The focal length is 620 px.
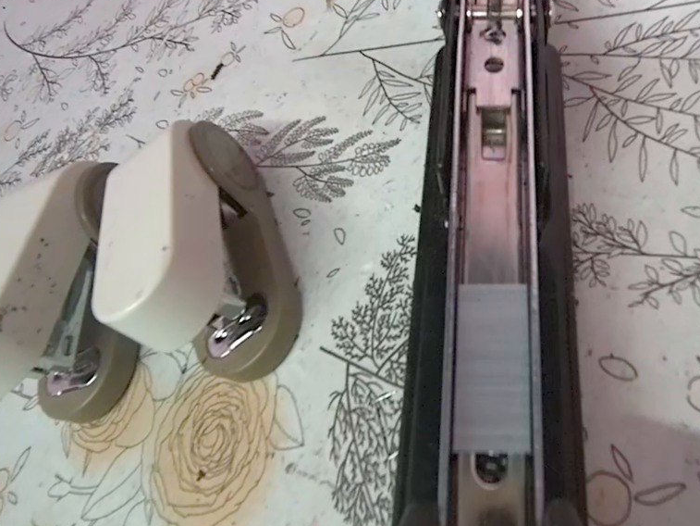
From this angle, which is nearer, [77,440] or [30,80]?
[77,440]

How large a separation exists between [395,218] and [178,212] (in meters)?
0.050

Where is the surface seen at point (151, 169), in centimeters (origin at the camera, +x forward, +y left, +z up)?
(16.6, 4.6, 2.2)

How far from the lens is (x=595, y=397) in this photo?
0.121 m

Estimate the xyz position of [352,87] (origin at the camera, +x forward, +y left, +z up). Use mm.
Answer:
(189, -2, 50)

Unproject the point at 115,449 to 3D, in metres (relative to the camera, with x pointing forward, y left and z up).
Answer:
(0.190, 0.059, -0.044)

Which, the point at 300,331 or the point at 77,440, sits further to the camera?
the point at 77,440

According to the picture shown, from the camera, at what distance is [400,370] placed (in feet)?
0.485

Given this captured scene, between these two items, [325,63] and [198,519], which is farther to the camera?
[325,63]

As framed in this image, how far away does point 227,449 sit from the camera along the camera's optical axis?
169 millimetres

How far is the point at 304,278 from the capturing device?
17.4 cm

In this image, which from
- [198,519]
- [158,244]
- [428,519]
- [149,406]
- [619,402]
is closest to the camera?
[428,519]

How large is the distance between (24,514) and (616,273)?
0.169m

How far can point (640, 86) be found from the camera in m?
0.135

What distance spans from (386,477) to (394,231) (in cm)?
5.4

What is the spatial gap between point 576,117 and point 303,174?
0.267ft

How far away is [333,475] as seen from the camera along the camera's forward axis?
0.150 m

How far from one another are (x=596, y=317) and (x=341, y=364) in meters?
0.063

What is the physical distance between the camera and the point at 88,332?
0.643 feet

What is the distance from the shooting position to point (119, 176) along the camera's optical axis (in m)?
0.174

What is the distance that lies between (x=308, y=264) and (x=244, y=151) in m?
0.041

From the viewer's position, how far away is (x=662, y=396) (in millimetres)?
113

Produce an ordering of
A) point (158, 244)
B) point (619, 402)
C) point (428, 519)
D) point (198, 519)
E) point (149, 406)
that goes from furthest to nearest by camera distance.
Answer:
point (149, 406)
point (198, 519)
point (158, 244)
point (619, 402)
point (428, 519)
